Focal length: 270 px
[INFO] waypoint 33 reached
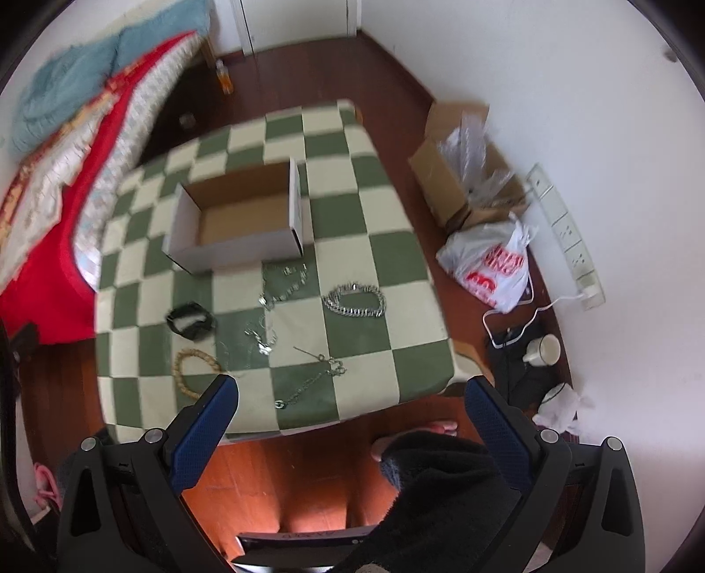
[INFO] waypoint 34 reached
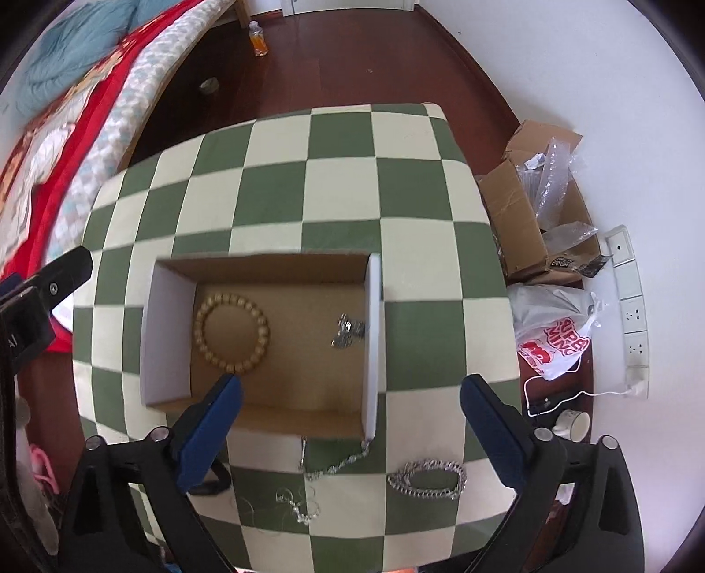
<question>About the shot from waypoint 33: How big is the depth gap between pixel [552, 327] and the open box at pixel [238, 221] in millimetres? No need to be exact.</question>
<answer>322 millimetres</answer>
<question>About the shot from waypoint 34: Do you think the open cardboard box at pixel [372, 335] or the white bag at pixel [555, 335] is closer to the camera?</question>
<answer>the open cardboard box</answer>
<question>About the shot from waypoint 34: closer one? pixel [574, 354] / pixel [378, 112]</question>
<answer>pixel [378, 112]</answer>
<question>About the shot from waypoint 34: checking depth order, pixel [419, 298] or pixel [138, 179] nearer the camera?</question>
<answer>pixel [419, 298]</answer>
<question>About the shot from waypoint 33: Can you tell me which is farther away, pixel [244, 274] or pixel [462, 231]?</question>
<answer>pixel [462, 231]</answer>
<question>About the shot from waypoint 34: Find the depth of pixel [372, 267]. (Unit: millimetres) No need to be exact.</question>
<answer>170 millimetres</answer>
